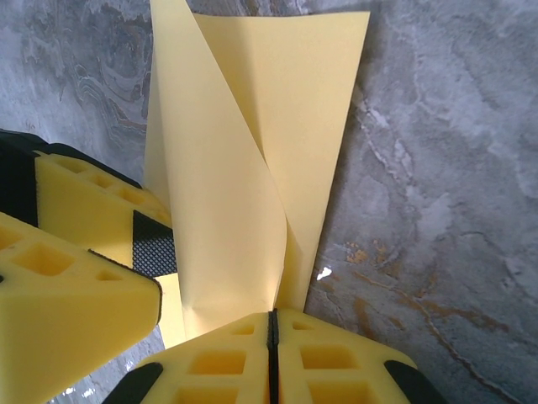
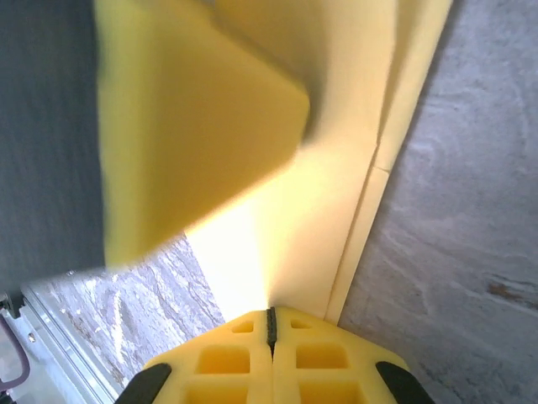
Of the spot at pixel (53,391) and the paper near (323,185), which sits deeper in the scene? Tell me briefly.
The spot at pixel (53,391) is the farther one.
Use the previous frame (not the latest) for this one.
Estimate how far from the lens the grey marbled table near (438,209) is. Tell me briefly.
Its depth is about 0.065 meters.
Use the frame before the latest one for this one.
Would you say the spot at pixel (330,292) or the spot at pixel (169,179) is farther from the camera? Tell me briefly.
The spot at pixel (169,179) sits farther back.
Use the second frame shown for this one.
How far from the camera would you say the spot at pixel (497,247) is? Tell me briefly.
I'd say 0.055 meters.
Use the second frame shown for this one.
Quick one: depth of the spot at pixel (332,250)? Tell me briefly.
The spot at pixel (332,250) sits about 0.075 meters away.
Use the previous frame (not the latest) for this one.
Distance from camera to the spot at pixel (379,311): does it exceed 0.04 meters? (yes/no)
yes
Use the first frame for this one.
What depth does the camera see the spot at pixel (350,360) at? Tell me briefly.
I'd estimate 0.067 meters.
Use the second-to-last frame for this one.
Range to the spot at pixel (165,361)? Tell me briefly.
The spot at pixel (165,361) sits about 0.064 meters away.
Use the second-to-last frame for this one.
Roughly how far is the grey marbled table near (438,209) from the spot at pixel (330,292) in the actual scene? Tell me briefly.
They're about 0.034 meters apart.
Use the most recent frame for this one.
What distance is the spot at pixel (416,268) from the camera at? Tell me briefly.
Its depth is about 0.065 meters.
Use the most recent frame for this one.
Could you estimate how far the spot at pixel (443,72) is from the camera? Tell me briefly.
Approximately 0.052 meters.
